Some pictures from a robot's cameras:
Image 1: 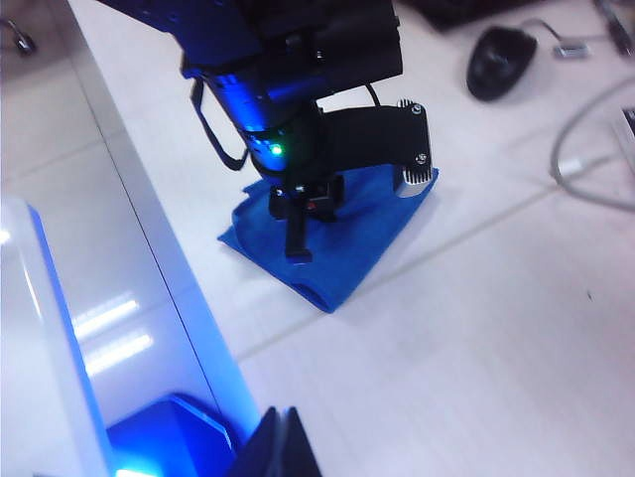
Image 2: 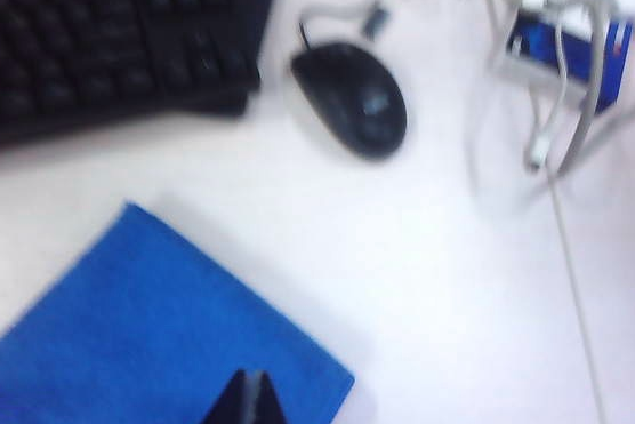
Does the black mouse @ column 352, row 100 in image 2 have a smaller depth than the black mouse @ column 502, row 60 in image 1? Yes
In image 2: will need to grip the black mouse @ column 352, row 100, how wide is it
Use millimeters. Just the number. 60
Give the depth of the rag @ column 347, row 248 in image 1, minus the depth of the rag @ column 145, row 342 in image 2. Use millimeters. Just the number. 116
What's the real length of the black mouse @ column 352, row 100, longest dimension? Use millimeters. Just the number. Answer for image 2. 103
